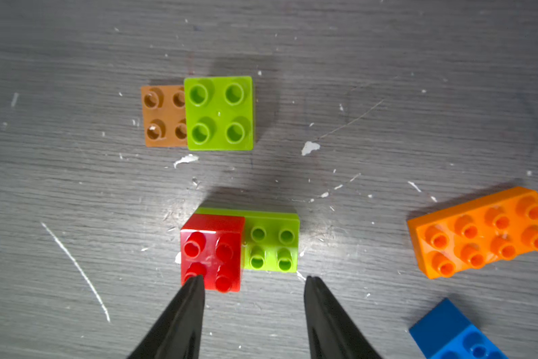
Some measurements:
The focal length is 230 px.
Q: How far across, left or right, is the red lego brick at [210, 234] from the jaws, in centimeters? Return JSON. Use signs: + is left.
A: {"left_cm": 2.7}
Q: Range to the red lego brick at [210, 234], in centimeters? Return JSON.
A: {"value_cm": 11.5}
Q: How far to the side of the end effector does the lime green square brick at [219, 99] lie, in centimeters? Return JSON. Count left as positive.
A: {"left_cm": 2.0}
